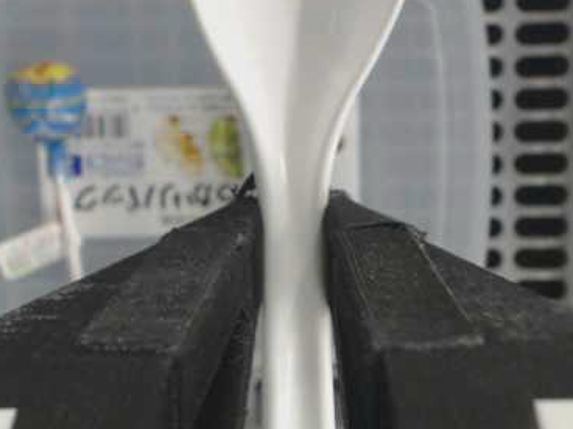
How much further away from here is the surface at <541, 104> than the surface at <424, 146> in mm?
86mm.
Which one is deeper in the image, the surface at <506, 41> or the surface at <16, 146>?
The surface at <506, 41>.
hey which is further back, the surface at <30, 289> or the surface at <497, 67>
The surface at <497, 67>.
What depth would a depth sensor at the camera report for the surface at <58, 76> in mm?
338mm.
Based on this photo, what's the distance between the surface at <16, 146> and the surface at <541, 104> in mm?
236mm.
